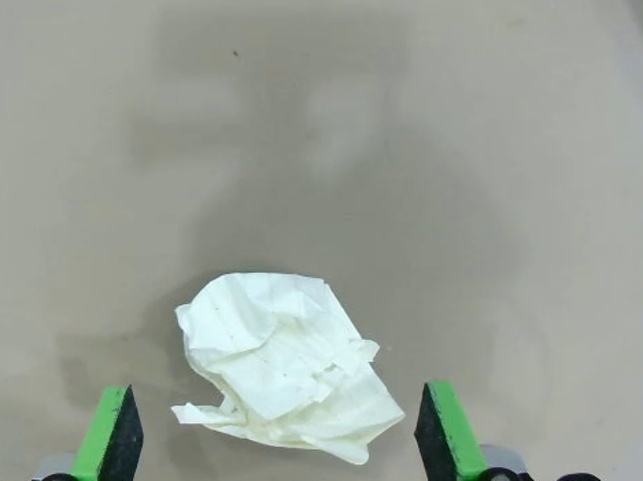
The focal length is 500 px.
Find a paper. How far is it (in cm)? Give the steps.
Position in the image: (270, 339)
Endpoints: (184, 337), (380, 381)
Size in the image = √((380 - 184)² + (381 - 337)²) = 201 px
Physical size ≈ 5.7 cm
Depth = focal length · physical size / size in the image = 500 · 5.7 / 201 = 14.2 cm
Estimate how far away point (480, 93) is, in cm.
14.7
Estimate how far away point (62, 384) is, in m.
0.165
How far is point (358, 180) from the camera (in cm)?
15.2
